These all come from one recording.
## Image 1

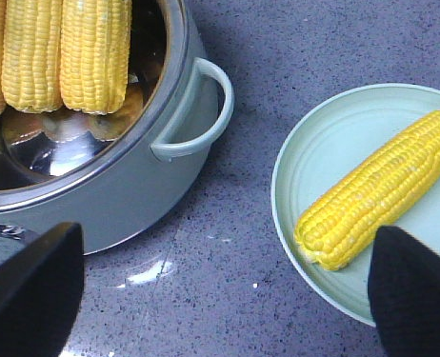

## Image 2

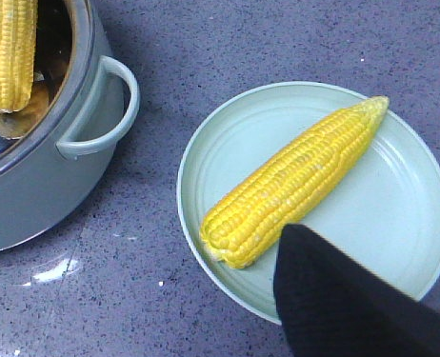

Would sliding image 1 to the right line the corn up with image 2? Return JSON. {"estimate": "no"}
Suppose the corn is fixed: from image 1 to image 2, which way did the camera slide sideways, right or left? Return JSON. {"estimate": "right"}
